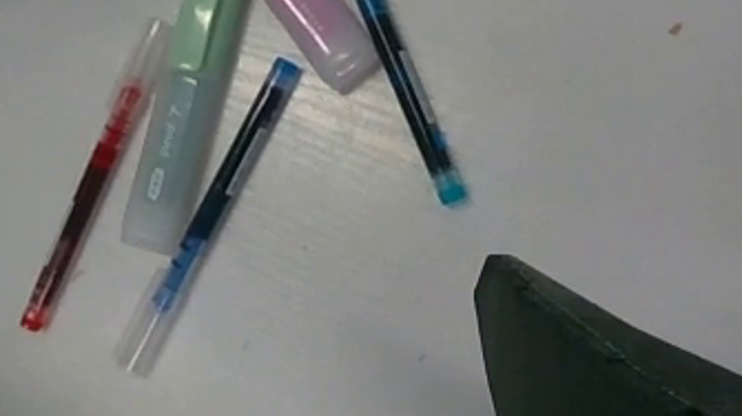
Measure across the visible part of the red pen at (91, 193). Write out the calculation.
Actual span ≈ 13.9 cm
Opposite edges: (36, 331), (161, 23)
Span in the image = √((161 − 36)² + (331 − 23)²) = 332 px
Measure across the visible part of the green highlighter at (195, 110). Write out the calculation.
Actual span ≈ 2.7 cm
Opposite edges: (155, 100), (219, 116)
Span in the image = √((219 − 155)² + (116 − 100)²) = 66 px
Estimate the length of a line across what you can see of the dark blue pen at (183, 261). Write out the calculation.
Actual span ≈ 14.1 cm
Opposite edges: (128, 371), (286, 61)
Span in the image = √((286 − 128)² + (371 − 61)²) = 348 px
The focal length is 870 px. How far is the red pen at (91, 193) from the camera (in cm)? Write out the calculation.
Depth = focal length × actual span ÷ span in the image = 870 × 13.9 ÷ 332 = 36.4 cm
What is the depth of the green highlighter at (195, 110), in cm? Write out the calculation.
Depth = focal length × actual span ÷ span in the image = 870 × 2.7 ÷ 66 = 35.6 cm
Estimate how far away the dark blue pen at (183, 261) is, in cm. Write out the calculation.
Depth = focal length × actual span ÷ span in the image = 870 × 14.1 ÷ 348 = 35.2 cm
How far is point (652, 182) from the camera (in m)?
0.30
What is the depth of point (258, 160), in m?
0.34
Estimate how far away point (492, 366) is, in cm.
13.9
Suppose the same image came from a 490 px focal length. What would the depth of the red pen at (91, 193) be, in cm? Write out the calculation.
Depth = focal length × actual span ÷ span in the image = 490 × 13.9 ÷ 332 = 20.5 cm
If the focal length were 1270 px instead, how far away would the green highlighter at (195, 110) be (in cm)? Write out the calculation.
Depth = focal length × actual span ÷ span in the image = 1270 × 2.7 ÷ 66 = 52.0 cm
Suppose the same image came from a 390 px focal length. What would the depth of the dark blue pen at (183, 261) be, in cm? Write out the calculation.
Depth = focal length × actual span ÷ span in the image = 390 × 14.1 ÷ 348 = 15.8 cm
